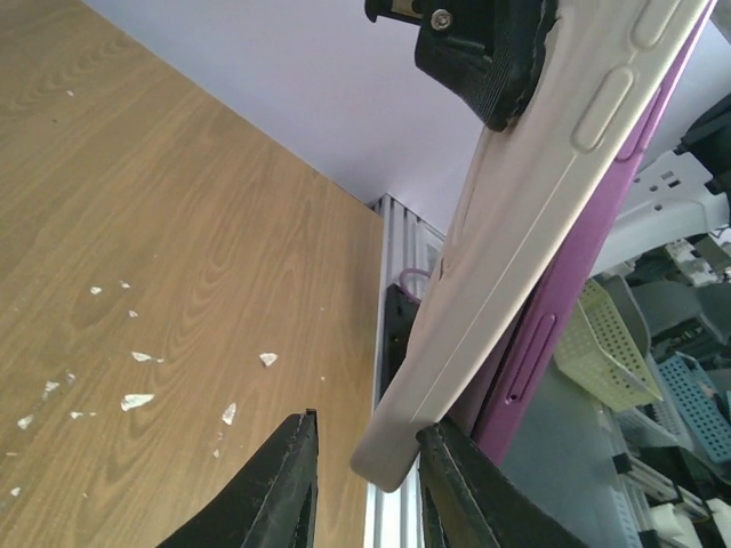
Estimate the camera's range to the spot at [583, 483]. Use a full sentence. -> The z-distance from the camera to the spot at [583, 483] is 64.0 cm.
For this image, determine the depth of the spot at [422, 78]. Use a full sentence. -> Measured from the camera, the spot at [422, 78] is 60.8 cm away.
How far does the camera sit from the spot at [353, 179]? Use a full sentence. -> The depth of the spot at [353, 179] is 72.4 cm.
